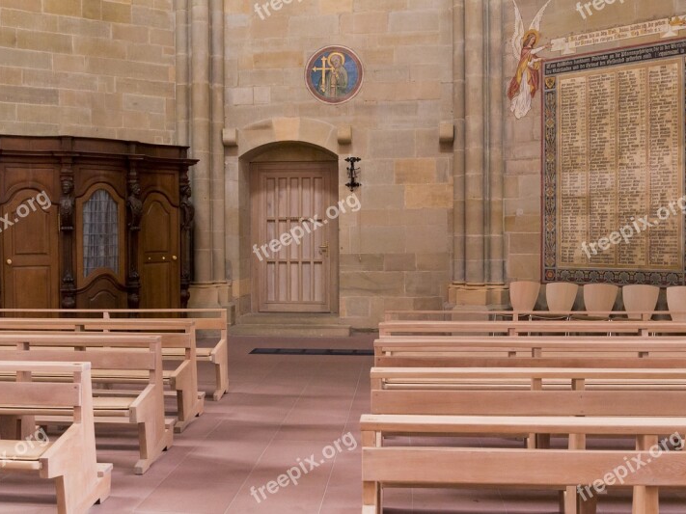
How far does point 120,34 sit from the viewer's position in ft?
33.9

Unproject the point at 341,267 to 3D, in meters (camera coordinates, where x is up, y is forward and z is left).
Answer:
(-0.14, 10.62, 0.03)

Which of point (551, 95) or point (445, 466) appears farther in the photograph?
point (551, 95)

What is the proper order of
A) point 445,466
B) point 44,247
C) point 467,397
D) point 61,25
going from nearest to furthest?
point 445,466, point 467,397, point 44,247, point 61,25

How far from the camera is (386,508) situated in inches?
150

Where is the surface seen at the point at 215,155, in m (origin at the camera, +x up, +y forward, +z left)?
(1.33, 10.62, 1.67)

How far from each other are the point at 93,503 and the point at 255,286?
747 cm

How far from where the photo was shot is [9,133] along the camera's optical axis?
9.54 metres

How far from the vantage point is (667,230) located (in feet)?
28.7

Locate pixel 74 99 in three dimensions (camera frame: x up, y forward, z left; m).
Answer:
(1.95, 10.05, 3.33)

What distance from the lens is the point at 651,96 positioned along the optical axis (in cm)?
877

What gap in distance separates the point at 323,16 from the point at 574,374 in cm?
811

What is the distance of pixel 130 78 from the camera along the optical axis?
10418mm

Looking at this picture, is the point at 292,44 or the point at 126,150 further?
the point at 292,44

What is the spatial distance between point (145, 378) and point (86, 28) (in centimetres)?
658

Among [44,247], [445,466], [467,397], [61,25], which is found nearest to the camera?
[445,466]

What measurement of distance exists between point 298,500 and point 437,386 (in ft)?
3.44

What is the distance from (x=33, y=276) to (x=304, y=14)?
16.0 feet

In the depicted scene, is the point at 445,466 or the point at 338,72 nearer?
the point at 445,466

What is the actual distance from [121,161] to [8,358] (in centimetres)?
463

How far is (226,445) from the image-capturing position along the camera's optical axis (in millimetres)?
5036

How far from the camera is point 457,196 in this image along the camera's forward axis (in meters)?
10.2

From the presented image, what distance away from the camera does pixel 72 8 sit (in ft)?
32.9
